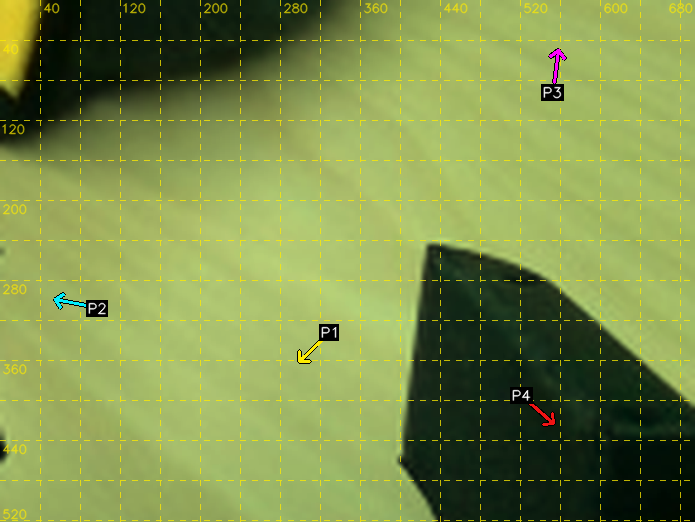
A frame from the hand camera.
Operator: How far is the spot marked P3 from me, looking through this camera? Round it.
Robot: 22 cm
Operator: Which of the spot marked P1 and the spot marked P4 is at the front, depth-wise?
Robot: the spot marked P4
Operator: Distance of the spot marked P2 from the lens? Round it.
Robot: 17 cm
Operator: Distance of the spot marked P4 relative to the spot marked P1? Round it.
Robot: 9 cm
